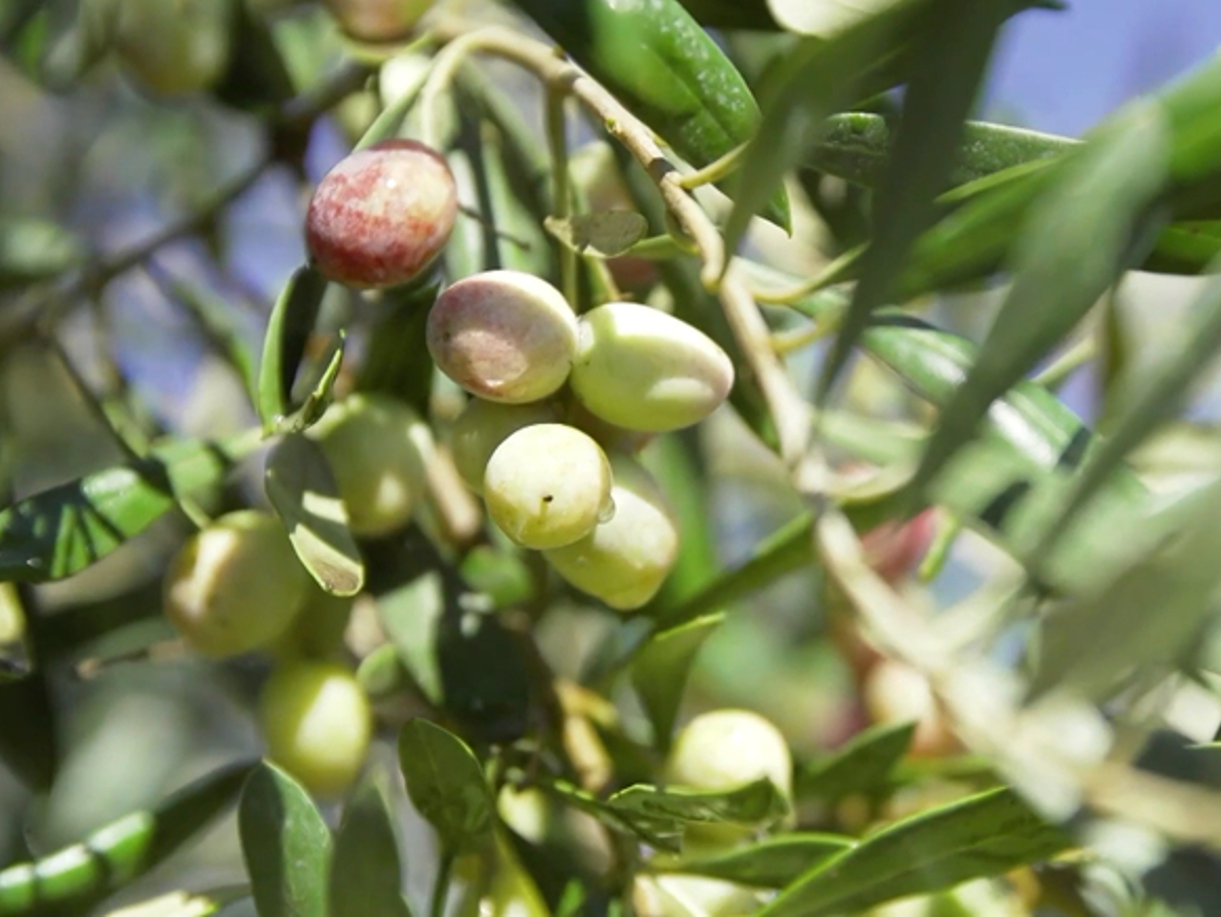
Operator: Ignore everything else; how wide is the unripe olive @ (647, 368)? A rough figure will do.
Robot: 14mm.
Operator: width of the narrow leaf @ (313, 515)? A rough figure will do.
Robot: 8mm.
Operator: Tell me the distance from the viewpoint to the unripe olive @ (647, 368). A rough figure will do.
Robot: 280mm.
